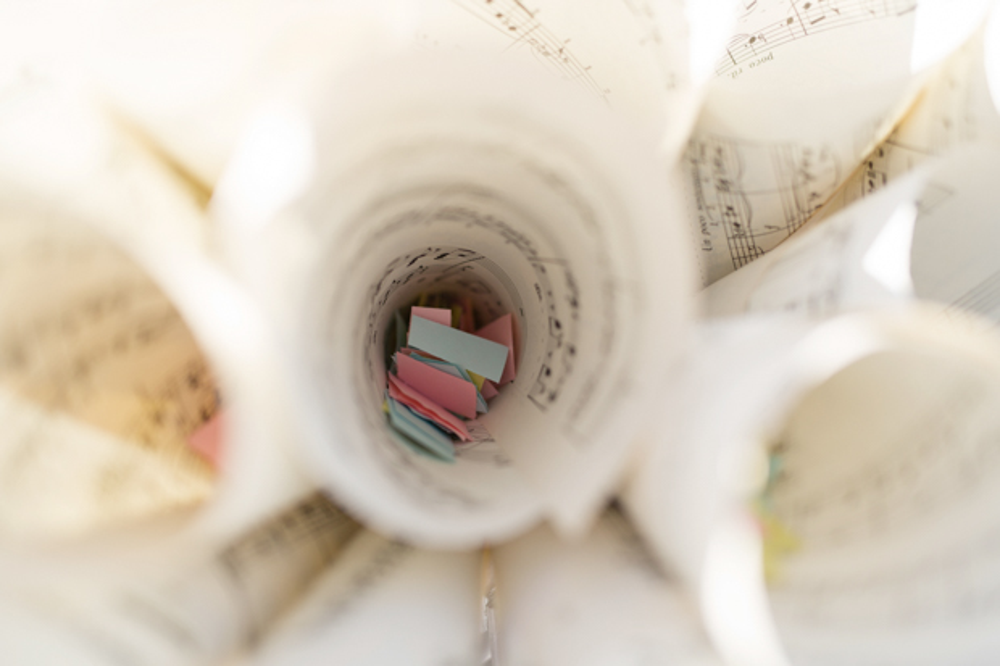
Determine the length of the paper scrap seen at x=458, y=347. Answer: around 0.030 m
what depth is the paper scrap seen at x=458, y=347 at Answer: around 0.195 m
